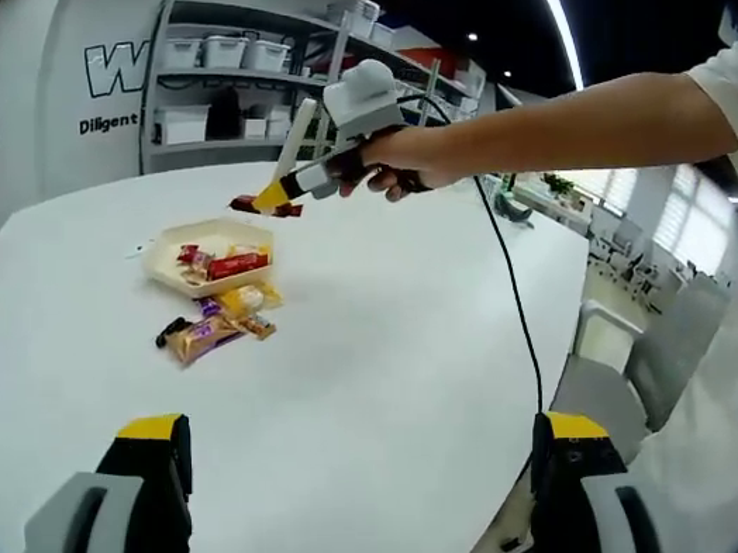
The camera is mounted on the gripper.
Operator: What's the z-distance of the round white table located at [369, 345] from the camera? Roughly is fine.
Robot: 34 cm
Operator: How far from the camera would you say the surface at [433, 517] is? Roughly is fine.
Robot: 18 cm
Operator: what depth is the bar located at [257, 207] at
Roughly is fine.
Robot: 31 cm
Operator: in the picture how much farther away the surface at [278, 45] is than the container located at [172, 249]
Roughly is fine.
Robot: 128 cm
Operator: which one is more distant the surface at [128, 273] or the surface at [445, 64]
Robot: the surface at [445, 64]
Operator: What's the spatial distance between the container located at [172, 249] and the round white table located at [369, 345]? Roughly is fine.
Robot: 35 cm
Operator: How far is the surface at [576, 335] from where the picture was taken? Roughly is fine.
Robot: 84 cm
